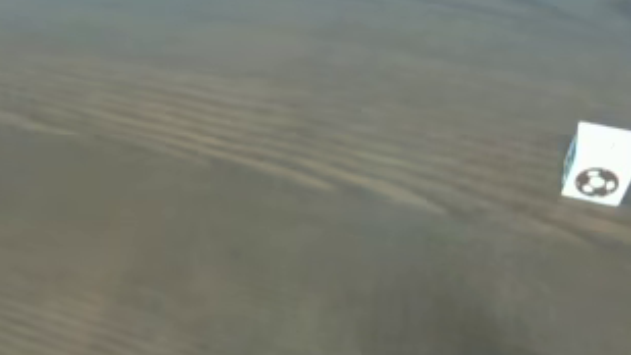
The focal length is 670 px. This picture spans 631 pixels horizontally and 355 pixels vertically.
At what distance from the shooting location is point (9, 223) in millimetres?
354

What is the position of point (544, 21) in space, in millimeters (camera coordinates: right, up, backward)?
(165, 112, -496)

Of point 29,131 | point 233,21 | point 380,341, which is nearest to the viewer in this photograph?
point 380,341

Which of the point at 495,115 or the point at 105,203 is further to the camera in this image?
the point at 495,115

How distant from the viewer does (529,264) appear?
0.33 metres

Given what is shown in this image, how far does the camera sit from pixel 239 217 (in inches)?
14.04

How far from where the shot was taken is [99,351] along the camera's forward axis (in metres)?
0.30

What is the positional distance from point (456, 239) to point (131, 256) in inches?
6.60

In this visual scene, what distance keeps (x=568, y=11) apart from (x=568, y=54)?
5.9 cm

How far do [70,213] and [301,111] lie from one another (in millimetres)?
152

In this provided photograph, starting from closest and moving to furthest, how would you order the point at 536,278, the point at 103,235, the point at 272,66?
1. the point at 536,278
2. the point at 103,235
3. the point at 272,66

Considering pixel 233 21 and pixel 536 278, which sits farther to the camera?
pixel 233 21

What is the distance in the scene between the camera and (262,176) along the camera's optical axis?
37.9 centimetres

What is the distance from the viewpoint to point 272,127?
1.348 ft

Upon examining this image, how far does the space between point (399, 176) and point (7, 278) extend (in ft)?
0.71

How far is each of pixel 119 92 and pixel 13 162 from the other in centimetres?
8.4

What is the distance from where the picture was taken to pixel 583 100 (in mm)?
428

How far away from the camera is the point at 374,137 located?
1.320 ft

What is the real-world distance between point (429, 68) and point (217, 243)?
7.88 inches

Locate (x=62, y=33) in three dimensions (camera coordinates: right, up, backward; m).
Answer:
(-0.184, 0.104, -0.488)

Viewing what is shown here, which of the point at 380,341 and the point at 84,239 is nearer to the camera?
the point at 380,341

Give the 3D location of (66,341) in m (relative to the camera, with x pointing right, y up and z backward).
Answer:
(-0.116, -0.077, -0.300)

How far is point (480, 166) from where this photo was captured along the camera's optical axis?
1.260 ft
